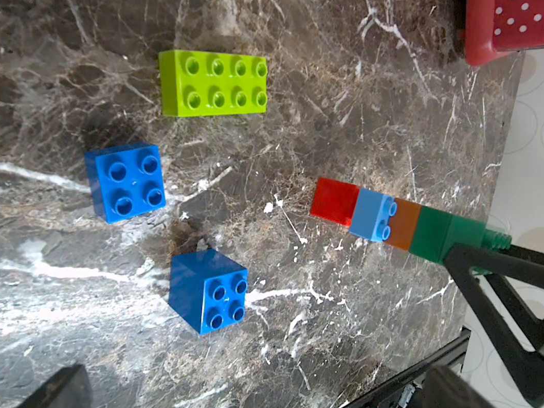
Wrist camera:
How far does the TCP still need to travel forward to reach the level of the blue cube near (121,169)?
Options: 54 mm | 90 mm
90 mm
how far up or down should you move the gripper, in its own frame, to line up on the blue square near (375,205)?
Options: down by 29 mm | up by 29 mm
down by 29 mm
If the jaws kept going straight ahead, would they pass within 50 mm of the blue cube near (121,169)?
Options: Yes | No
No
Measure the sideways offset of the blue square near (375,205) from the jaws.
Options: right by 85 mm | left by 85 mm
right by 85 mm
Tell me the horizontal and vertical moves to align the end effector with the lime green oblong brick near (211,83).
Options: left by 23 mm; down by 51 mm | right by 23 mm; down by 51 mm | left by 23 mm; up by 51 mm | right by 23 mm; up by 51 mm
left by 23 mm; up by 51 mm
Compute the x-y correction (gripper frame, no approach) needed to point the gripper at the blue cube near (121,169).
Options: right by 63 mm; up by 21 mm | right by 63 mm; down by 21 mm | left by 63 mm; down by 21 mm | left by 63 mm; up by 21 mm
left by 63 mm; up by 21 mm
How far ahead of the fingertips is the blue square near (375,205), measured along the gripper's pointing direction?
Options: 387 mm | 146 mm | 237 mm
146 mm
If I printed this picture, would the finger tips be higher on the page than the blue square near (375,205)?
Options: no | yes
no
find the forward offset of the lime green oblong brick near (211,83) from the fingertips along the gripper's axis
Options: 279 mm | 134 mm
134 mm
